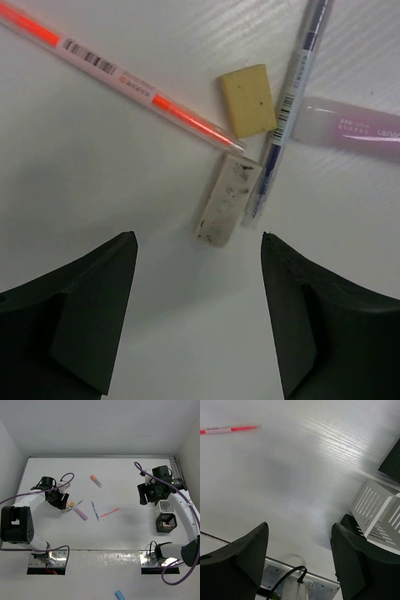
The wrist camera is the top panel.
### What distance separates the orange-red pen @ (108, 71) from the camera? Give it in centimeters.
15.7 cm.

### Distance from the jaw tips to the blue pen @ (292, 91) along the approach axis? Give it in centimeters.
7.0 cm.

### Give me the fingertip distance to the smudged white eraser @ (227, 200). Give it in centimeters.
4.6 cm.

### hmm, the yellow eraser @ (246, 101)... left of my hand or right?
Right.

